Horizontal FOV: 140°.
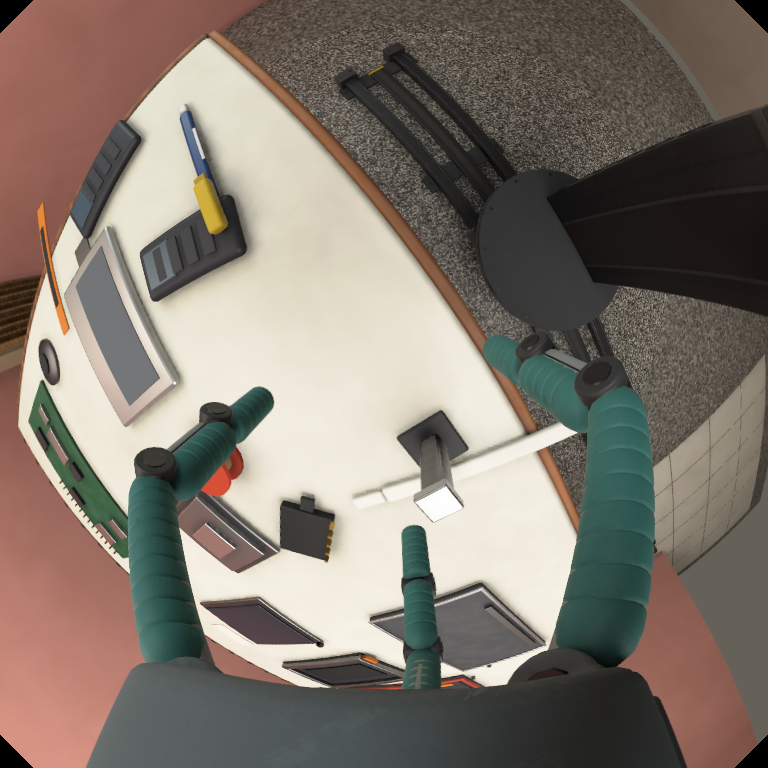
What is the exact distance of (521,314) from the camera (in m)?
0.728

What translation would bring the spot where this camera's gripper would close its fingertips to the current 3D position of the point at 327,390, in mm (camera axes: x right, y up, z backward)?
(-59, 22, -144)

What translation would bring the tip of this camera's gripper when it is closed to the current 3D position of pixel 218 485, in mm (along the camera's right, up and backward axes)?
(-197, -90, -154)

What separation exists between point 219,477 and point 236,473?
38mm

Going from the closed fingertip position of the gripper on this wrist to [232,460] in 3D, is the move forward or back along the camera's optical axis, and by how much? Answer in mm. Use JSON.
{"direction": "forward", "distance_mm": 181}

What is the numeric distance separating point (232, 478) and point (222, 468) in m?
0.056

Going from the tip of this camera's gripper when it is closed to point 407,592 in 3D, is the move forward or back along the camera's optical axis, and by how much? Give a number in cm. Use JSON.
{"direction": "back", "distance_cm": 2.8}

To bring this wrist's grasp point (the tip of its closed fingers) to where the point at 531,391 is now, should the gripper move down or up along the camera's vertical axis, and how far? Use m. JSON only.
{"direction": "up", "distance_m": 0.026}

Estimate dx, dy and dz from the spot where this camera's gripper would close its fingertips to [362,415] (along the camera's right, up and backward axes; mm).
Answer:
(-25, -3, -150)

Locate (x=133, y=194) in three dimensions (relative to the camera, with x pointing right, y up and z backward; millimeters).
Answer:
(-305, 231, -244)

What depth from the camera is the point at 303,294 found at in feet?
0.910

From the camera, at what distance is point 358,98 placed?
730 mm

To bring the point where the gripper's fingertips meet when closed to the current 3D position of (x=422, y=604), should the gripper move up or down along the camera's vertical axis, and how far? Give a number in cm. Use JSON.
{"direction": "down", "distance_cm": 8.0}

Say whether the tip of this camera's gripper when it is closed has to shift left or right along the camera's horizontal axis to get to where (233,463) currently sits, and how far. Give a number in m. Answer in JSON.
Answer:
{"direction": "left", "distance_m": 0.188}

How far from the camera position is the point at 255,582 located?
0.451 m

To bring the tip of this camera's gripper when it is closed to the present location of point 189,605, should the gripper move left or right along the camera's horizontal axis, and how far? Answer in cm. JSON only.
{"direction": "left", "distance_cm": 4.6}

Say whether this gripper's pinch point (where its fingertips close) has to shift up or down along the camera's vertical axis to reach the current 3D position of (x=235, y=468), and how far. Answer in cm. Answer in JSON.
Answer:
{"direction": "down", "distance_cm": 7.6}

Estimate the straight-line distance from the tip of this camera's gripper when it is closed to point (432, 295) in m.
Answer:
0.155

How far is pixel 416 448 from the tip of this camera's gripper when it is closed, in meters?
0.158

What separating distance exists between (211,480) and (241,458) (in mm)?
47
